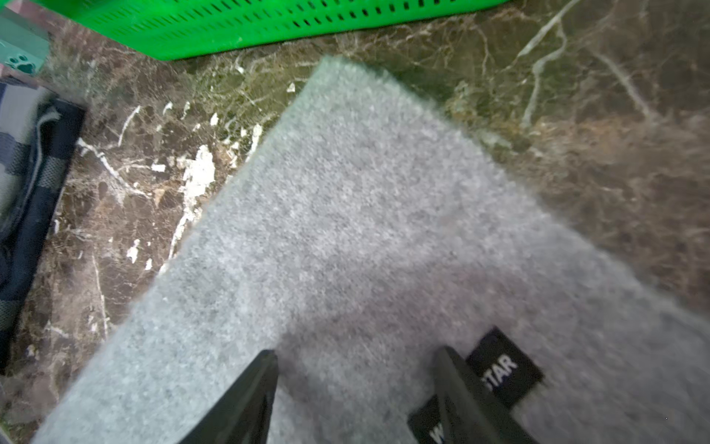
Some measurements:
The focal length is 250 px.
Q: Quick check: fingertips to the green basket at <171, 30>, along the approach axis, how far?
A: I'd say 0.139 m.
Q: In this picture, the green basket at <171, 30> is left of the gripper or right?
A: That's left.
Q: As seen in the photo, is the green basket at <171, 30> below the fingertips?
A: No.
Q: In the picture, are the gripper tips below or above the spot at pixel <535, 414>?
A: In the picture, the gripper tips are above the spot at pixel <535, 414>.
